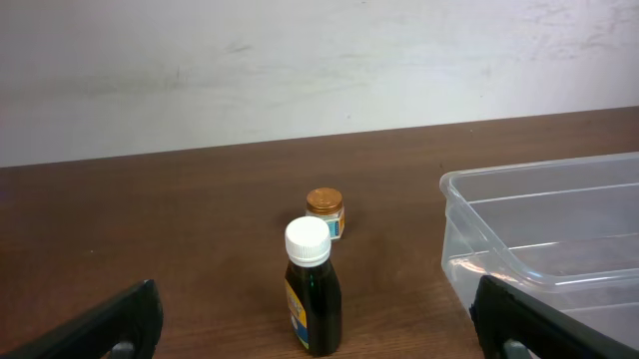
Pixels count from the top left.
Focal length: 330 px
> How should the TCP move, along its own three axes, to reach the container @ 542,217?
224 millimetres right; 105 millimetres down; 205 millimetres forward
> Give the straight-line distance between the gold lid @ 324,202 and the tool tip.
254 millimetres
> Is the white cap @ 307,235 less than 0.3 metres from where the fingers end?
Yes
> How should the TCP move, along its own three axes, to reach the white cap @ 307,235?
8 millimetres left; 53 millimetres down; 104 millimetres forward
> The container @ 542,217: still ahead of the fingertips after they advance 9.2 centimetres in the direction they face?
Yes
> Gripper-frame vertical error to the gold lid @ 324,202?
103 millimetres down
